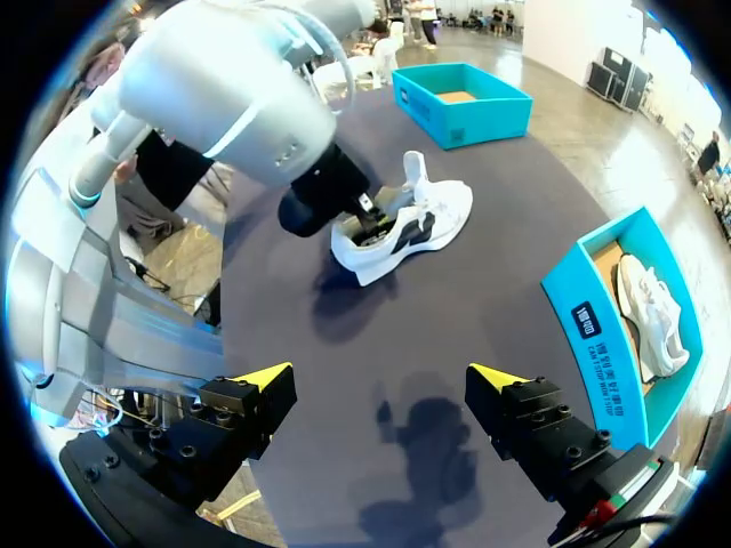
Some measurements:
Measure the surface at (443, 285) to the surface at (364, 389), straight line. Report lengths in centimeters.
Looks like 21.9 centimeters.
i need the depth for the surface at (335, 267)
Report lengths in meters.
That's 0.457 meters.
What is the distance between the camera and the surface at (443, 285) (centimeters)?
Looks like 40.7 centimeters.
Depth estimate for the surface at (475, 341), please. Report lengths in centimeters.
36.0 centimeters, roughly.
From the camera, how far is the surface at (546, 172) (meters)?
Maybe 0.479 meters.
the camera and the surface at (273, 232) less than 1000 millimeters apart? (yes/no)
yes
